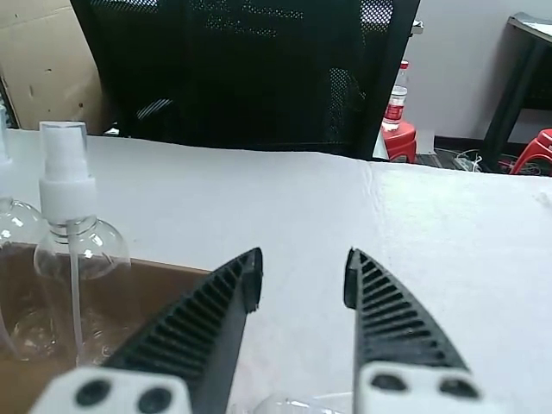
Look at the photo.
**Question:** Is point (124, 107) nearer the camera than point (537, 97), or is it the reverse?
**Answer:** point (124, 107)

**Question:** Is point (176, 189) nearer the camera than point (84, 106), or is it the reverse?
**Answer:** point (176, 189)

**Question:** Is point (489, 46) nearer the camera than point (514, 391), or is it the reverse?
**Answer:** point (514, 391)

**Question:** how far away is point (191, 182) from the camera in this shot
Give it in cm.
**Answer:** 42 cm

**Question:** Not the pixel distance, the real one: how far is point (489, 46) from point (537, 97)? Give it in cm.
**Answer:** 35 cm

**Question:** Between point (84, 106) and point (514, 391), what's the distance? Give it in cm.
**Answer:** 143 cm

